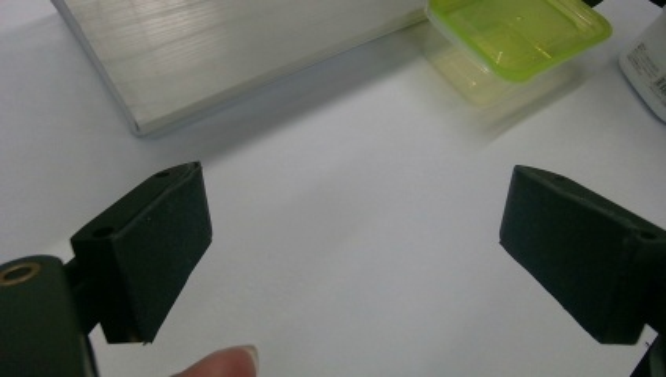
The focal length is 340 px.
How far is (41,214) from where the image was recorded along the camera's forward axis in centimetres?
20.3

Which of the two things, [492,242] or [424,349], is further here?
[492,242]

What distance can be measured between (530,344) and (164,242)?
222 mm

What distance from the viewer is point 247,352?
0.184 meters

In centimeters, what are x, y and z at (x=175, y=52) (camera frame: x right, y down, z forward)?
(-12.6, -10.8, 27.0)

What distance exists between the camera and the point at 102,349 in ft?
0.575

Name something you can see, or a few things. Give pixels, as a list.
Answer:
- green container (519, 32)

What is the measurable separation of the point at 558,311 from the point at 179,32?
1.152 ft

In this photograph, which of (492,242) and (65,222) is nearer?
(65,222)

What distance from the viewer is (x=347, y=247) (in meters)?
0.221

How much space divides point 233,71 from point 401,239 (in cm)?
18.1

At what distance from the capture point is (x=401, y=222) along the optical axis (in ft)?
0.773

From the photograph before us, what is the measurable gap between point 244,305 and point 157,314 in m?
0.127

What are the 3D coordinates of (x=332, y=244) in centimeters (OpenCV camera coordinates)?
(-0.1, 3.6, 22.1)

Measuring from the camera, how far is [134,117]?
234 mm

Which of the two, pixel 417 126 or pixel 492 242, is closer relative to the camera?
pixel 492 242

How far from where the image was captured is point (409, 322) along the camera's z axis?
8.02 inches

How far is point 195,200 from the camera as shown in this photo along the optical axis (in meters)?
0.090
